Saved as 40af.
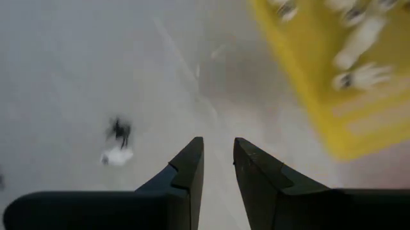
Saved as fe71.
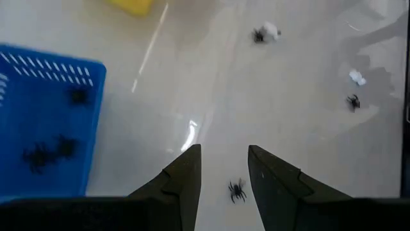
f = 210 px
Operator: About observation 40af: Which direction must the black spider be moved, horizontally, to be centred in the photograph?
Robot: Right
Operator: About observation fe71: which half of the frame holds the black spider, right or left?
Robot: Left
